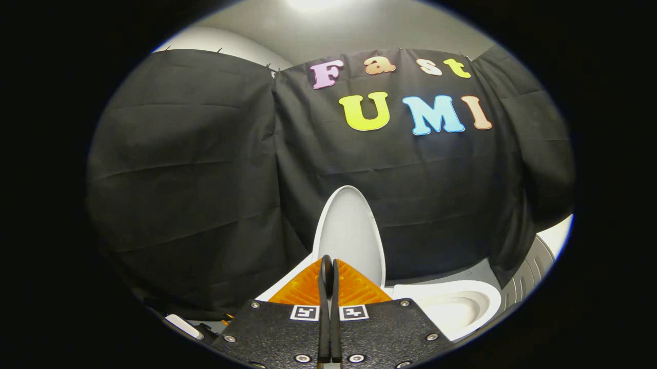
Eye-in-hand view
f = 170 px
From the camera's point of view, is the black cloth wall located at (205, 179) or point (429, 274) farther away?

Point (429, 274), it's more distant.

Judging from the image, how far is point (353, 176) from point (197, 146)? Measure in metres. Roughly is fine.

I'd say 0.89 metres.

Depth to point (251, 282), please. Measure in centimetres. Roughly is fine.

Point (251, 282) sits about 78 centimetres away.

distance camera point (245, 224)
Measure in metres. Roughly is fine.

Roughly 0.85 metres from the viewpoint.

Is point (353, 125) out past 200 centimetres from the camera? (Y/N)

N

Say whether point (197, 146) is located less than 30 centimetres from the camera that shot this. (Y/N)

N

